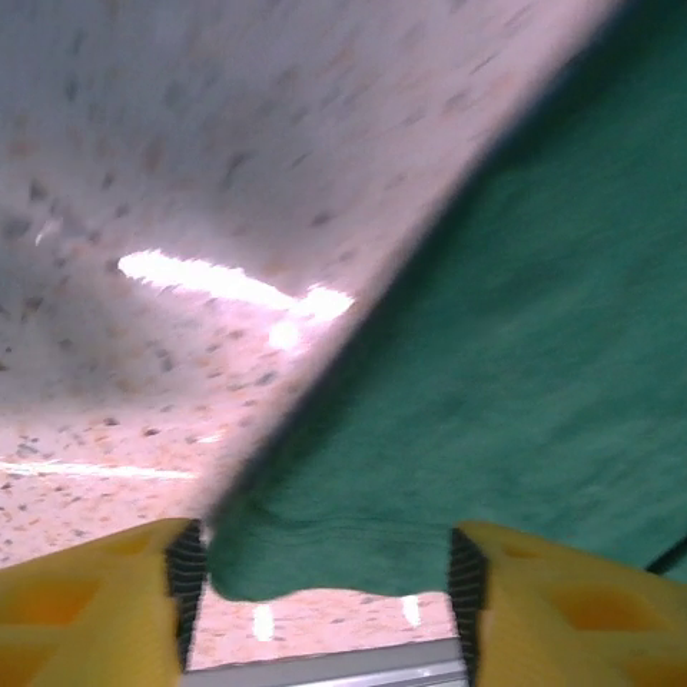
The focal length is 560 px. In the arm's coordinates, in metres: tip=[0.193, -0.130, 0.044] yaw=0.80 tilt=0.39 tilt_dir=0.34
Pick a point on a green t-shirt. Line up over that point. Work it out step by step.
Green t-shirt: at (544, 359)
Spot straight below the gripper: (267, 412)
Error right in the picture ≈ 0.065 m
Error up in the picture ≈ 0.002 m
Picture right, in the arm's axes = (cos(yaw), sin(yaw)) = (cos(0.80), sin(0.80)) = (0.697, 0.717)
Picture up, in the arm's axes = (-sin(yaw), cos(yaw)) = (-0.717, 0.697)
Move = error right × picture right + error up × picture up = 0.065 × (0.697, 0.717) + 0.002 × (-0.717, 0.697) = (0.044, 0.048) m
Target = tip + move = (0.193, -0.130) + (0.044, 0.048) = (0.237, -0.082) m
Distance to move = √(0.044² + 0.048²) = 0.065 m
Lined up before the move (within 0.02 m)? 0.065 ≥ 0.02, so no
